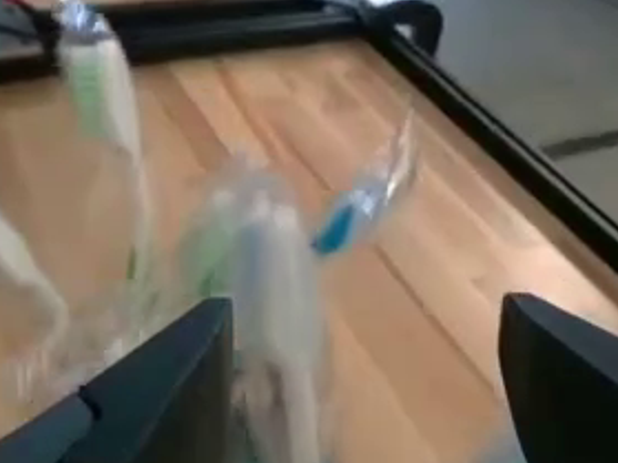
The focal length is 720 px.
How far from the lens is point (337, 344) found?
38.1cm

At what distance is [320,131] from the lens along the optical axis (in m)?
0.53

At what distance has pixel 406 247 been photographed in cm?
44.6

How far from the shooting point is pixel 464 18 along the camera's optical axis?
2.63 meters

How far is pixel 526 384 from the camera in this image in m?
0.10

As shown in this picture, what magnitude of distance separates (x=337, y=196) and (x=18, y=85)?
0.25 metres

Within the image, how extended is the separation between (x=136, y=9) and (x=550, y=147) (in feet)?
5.60

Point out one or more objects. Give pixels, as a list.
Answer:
- brush tops (271,317)

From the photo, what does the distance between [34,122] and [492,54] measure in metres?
2.19

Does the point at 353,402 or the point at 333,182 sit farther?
the point at 333,182

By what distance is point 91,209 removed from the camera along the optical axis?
0.43 meters

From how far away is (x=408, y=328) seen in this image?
396 millimetres

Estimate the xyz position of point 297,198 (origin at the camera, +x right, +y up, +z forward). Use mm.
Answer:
(-7, 22, 467)

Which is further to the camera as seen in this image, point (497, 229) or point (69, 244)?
point (497, 229)

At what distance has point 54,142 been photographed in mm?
477

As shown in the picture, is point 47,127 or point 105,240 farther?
point 47,127

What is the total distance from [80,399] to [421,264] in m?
0.37

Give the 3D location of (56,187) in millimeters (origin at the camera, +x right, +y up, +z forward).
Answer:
(-155, 28, 443)
